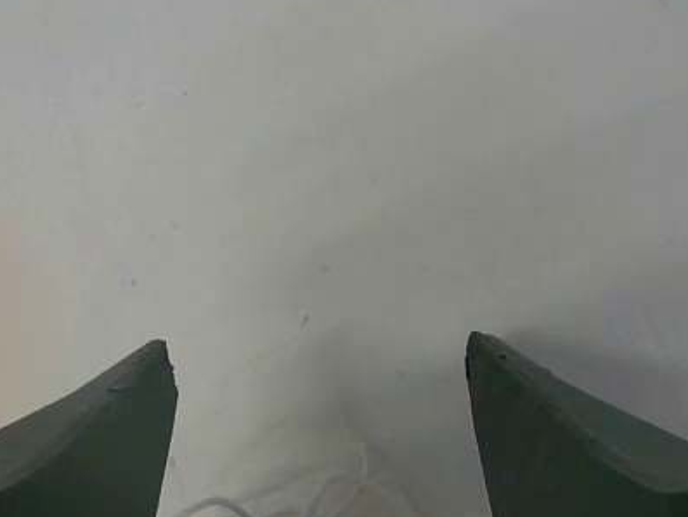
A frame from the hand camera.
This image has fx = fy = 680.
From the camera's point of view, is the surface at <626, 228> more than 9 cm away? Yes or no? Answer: Yes
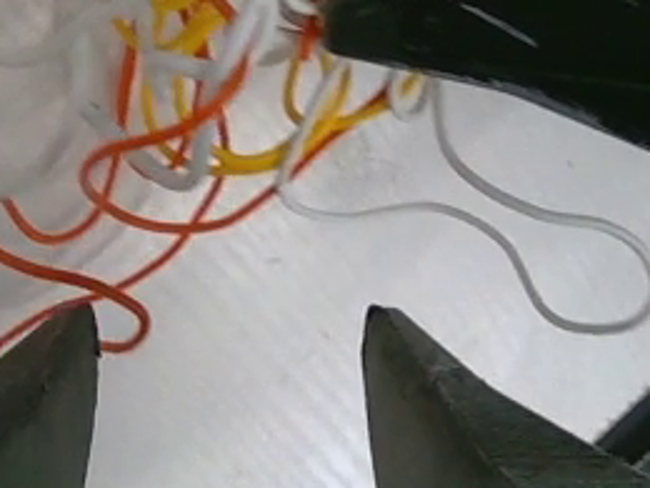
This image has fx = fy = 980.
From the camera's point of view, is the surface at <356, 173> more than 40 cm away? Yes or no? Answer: No
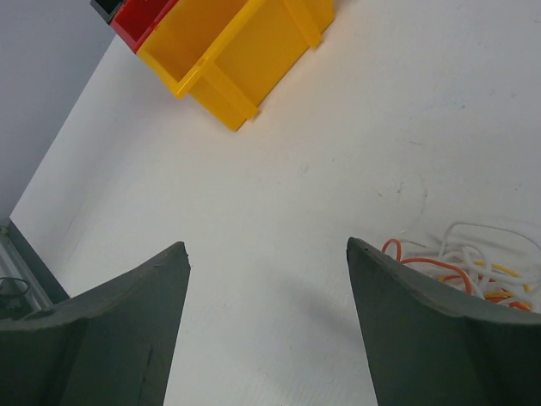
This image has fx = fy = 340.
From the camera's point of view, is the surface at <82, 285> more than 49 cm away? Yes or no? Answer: No
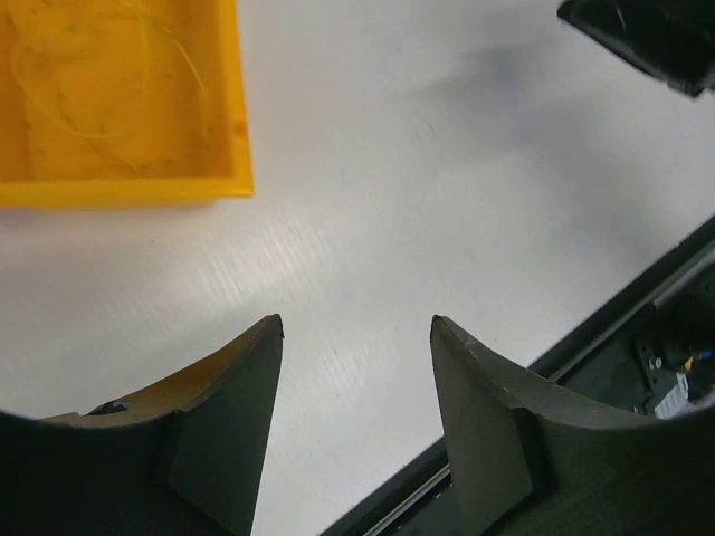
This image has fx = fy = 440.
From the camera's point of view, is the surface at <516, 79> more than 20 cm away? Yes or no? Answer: Yes
